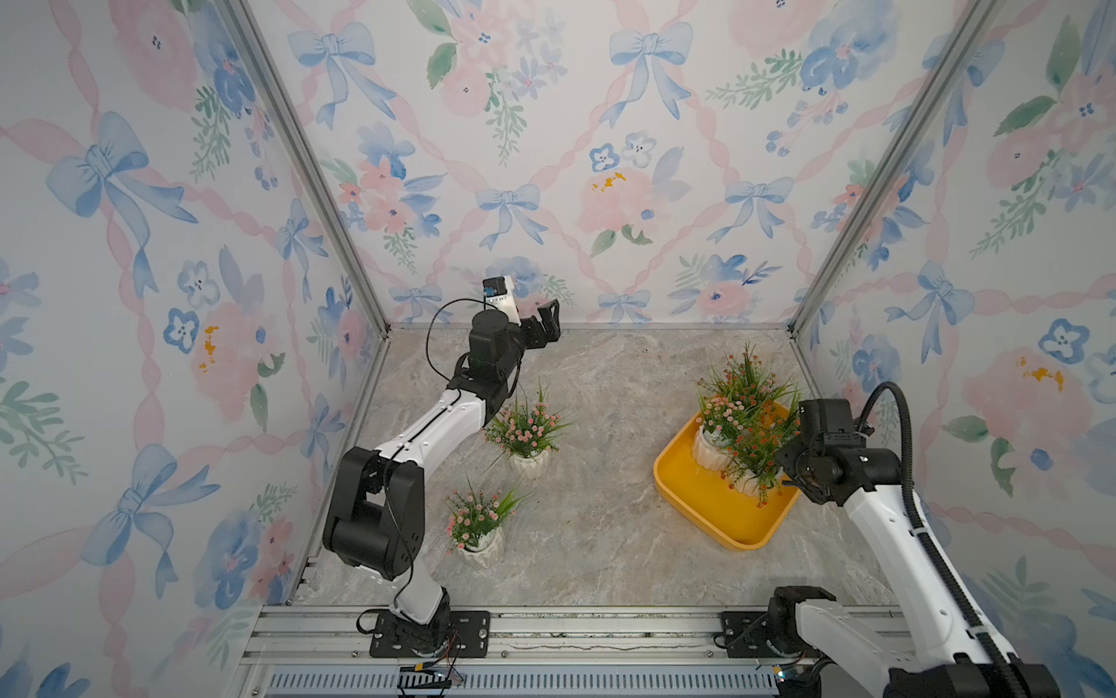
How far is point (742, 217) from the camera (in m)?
1.010
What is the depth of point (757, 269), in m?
1.127
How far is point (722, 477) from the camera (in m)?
0.811
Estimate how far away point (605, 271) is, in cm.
112.7
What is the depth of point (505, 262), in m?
1.103
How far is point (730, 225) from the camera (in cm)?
103.1
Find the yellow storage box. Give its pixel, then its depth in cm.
(719, 508), 82.4 cm
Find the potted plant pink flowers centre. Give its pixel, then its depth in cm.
(524, 431), 84.1 cm
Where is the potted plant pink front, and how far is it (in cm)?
(472, 513), 74.6 cm
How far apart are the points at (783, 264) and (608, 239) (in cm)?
46.0
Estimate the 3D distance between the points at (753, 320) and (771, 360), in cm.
15.7
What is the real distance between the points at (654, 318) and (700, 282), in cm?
16.6
